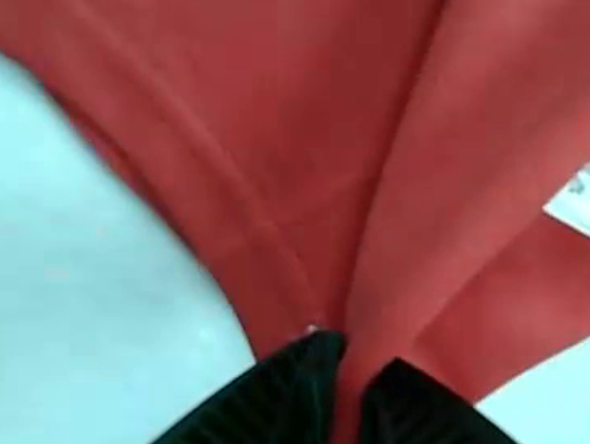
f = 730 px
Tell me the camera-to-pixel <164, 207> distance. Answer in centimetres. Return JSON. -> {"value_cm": 17.1}
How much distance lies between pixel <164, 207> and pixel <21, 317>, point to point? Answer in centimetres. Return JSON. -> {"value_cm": 4.8}
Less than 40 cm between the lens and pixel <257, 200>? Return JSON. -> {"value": true}
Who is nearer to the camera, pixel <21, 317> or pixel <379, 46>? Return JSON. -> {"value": "pixel <379, 46>"}
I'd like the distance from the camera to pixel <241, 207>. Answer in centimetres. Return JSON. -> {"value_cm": 16.7}
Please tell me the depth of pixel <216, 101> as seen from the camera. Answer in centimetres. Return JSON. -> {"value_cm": 16.4}
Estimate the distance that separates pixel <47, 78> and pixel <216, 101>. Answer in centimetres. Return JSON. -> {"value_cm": 3.5}
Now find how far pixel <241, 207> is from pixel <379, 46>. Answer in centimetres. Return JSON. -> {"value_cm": 4.7}
